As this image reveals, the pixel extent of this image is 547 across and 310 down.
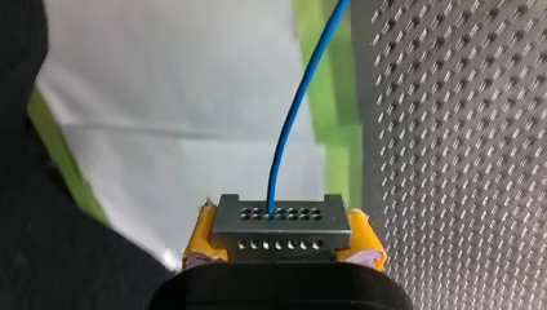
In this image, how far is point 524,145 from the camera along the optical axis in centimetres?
36.5

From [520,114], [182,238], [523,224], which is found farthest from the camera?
[182,238]

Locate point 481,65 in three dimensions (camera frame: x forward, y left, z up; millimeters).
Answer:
(338, -179, 87)

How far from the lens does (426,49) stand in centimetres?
34.6

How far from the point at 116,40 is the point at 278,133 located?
0.212 meters

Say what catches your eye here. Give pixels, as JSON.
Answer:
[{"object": "grey connector", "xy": [278, 226]}]

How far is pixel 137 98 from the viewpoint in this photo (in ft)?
1.586

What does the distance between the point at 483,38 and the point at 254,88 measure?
0.219 m

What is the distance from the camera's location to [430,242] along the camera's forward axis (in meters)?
0.458

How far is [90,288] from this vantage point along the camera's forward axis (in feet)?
1.909

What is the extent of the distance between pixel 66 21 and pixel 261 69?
0.240 m

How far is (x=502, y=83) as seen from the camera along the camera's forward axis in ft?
1.119

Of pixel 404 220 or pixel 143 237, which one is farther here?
pixel 143 237

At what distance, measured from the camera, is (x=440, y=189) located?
416 mm

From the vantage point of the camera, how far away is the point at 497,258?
44.2 centimetres

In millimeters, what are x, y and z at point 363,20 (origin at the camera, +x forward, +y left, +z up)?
(348, -79, 130)

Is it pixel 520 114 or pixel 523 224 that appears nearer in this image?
pixel 520 114

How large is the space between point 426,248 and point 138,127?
392 millimetres
